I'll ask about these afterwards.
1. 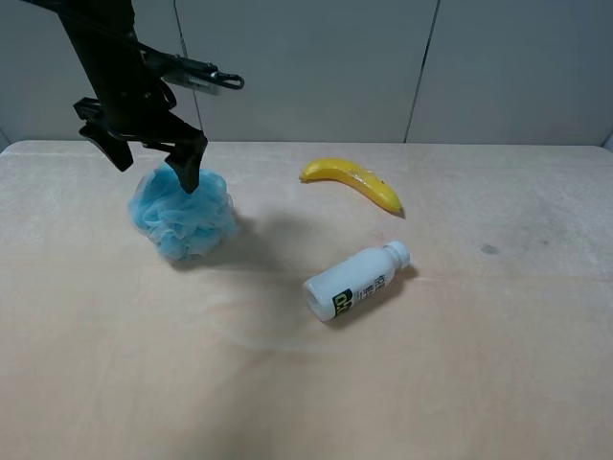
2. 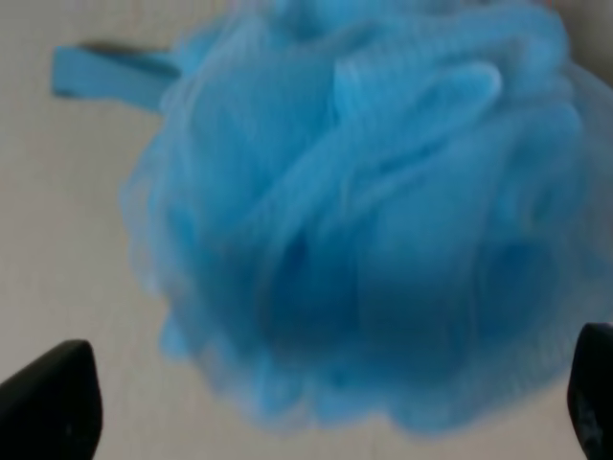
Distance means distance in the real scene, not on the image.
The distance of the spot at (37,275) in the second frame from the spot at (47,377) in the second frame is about 18.3 cm.
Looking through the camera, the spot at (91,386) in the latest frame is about 12.1 cm away.
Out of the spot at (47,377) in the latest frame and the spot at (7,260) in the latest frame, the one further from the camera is the spot at (7,260) in the latest frame.
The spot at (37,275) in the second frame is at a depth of 26.9 cm.
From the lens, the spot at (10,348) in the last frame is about 27.7 cm away.
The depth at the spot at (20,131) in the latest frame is 25.5 cm.
